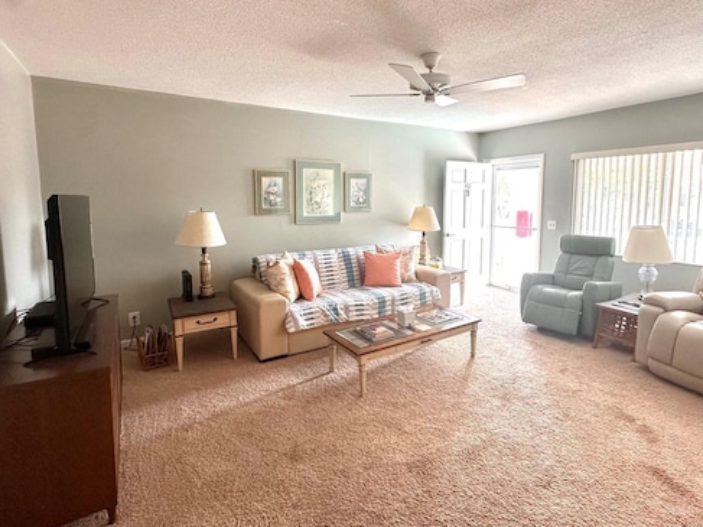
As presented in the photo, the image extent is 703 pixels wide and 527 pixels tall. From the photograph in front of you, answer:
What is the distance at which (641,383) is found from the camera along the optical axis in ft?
9.35

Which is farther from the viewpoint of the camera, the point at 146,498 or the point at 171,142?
the point at 171,142

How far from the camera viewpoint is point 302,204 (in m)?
4.26

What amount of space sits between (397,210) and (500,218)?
190 centimetres

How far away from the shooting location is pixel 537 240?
16.8ft

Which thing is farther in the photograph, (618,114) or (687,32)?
(618,114)

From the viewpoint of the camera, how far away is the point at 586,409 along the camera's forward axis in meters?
2.53

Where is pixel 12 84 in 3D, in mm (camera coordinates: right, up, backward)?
(-2314, 1233, -2490)

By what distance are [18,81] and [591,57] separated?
4.12 m

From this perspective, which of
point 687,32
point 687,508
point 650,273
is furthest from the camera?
point 650,273

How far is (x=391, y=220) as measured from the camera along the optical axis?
16.5ft

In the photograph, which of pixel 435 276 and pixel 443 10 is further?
pixel 435 276

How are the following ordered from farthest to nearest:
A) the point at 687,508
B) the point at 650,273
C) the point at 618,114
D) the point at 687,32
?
the point at 618,114
the point at 650,273
the point at 687,32
the point at 687,508

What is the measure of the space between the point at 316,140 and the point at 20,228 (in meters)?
2.78

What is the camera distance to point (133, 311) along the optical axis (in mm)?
3585

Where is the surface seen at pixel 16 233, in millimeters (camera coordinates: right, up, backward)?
(-2204, 213, -2485)

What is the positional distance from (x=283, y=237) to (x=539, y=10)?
10.4ft

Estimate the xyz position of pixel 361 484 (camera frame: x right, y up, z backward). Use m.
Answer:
(0.05, -1.08, -1.93)

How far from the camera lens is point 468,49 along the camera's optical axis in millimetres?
2362

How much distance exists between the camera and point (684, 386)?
273 centimetres

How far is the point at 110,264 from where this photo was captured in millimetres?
3442

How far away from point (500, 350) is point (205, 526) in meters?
2.70

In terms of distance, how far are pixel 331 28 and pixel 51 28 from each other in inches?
64.2
